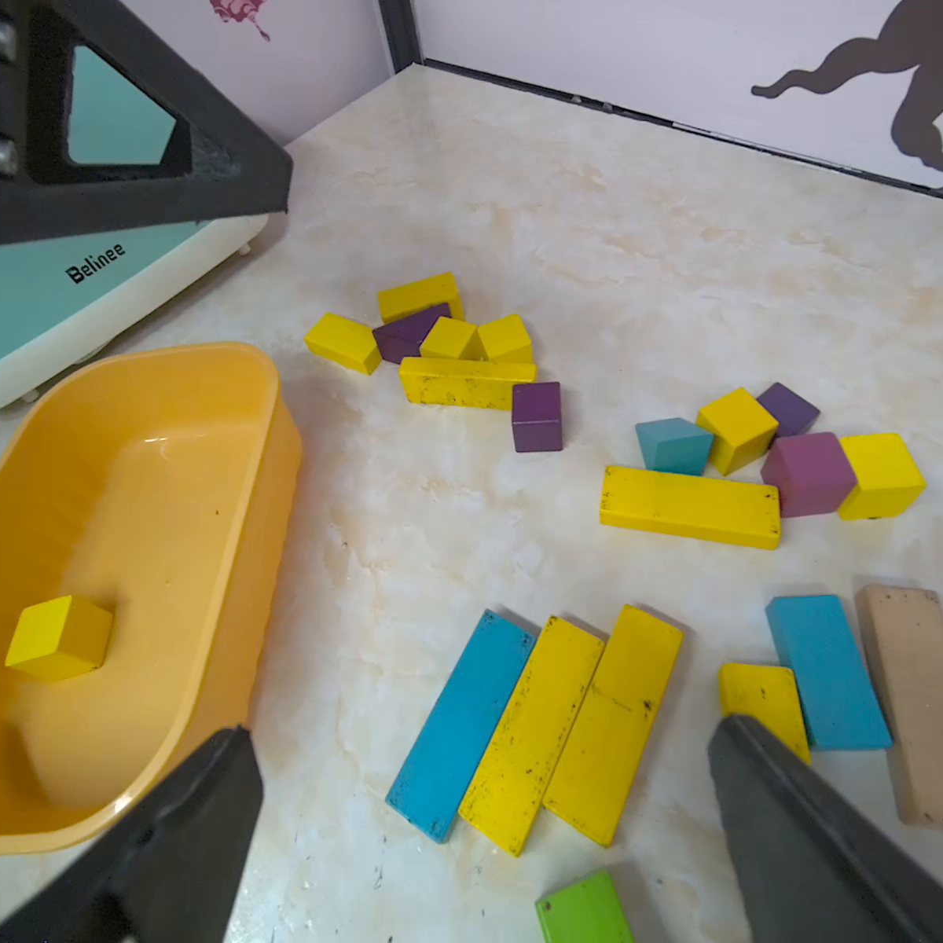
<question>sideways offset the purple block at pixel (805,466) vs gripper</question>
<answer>161 millimeters to the right</answer>
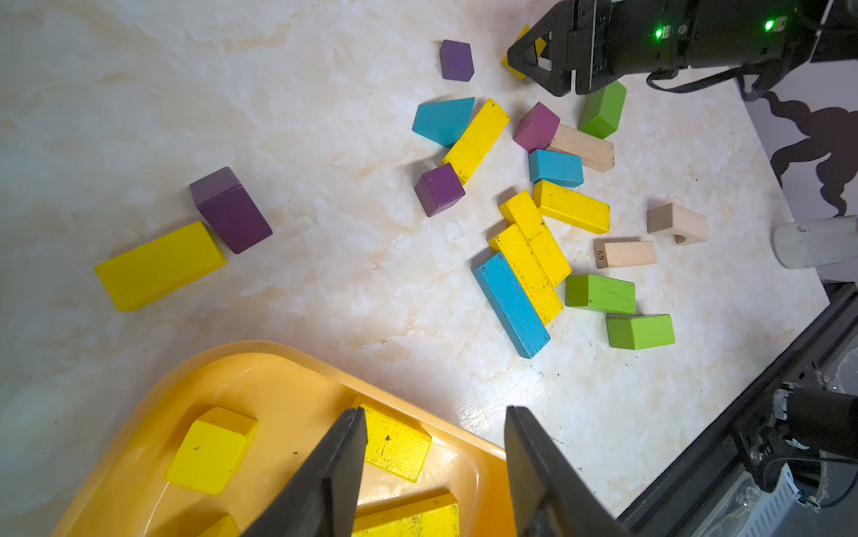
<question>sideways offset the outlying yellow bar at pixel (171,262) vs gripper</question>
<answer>168 millimeters to the left</answer>
